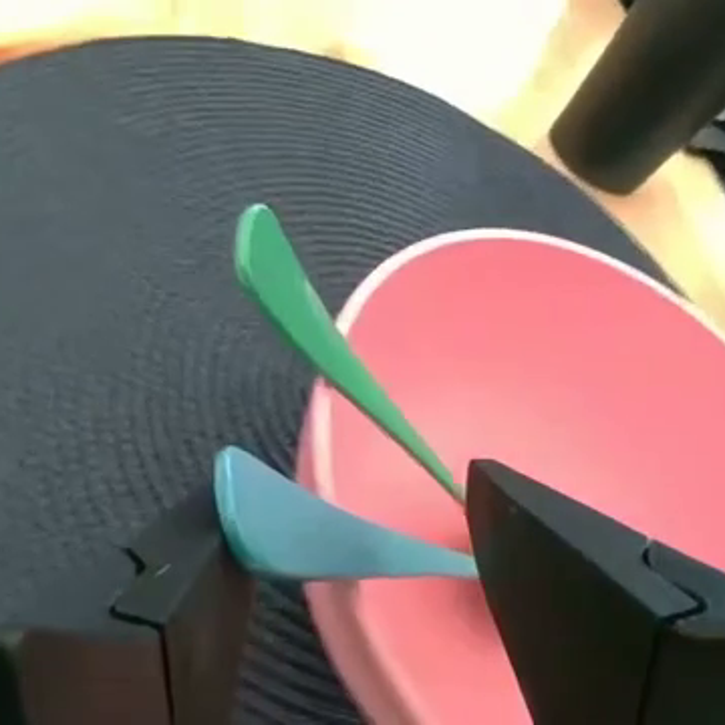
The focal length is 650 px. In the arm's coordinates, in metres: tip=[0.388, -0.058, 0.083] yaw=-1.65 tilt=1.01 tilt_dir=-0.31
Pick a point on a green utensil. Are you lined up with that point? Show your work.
Green utensil: pixel (323, 349)
Spot straight below the gripper: (331, 510)
Error right in the picture ≈ -0.005 m
Error up in the picture ≈ 0.029 m
Picture right, in the arm's axes = (cos(yaw), sin(yaw)) = (cos(-1.65), sin(-1.65)) = (-0.079, -0.997)
Picture up, in the arm's axes = (-sin(yaw), cos(yaw)) = (0.997, -0.079)
Move = error right × picture right + error up × picture up = -0.005 × (-0.079, -0.997) + 0.029 × (0.997, -0.079) = (0.029, 0.003) m
Goal = tip + move = (0.388, -0.058) + (0.029, 0.003) = (0.417, -0.055) m
Length of the move = √(0.029² + 0.003²) = 0.029 m
Lined up (within 0.02 m)? 0.029 ≥ 0.02, so no
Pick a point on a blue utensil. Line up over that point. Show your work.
Blue utensil: pixel (323, 538)
Spot straight below the gripper: (331, 510)
Error right in the picture ≈ -0.007 m
Error up in the picture ≈ -0.011 m
Picture right, in the arm's axes = (cos(yaw), sin(yaw)) = (cos(-1.65), sin(-1.65)) = (-0.079, -0.997)
Picture up, in the arm's axes = (-sin(yaw), cos(yaw)) = (0.997, -0.079)
Move = error right × picture right + error up × picture up = -0.007 × (-0.079, -0.997) + (-0.011) × (0.997, -0.079) = (-0.010, 0.008) m
Goal = tip + move = (0.388, -0.058) + (-0.010, 0.008) = (0.378, -0.050) m
Length of the move = √((-0.010)² + 0.008²) = 0.013 m
Lined up to begin with (within 0.02 m)? 0.013 < 0.02, so yes
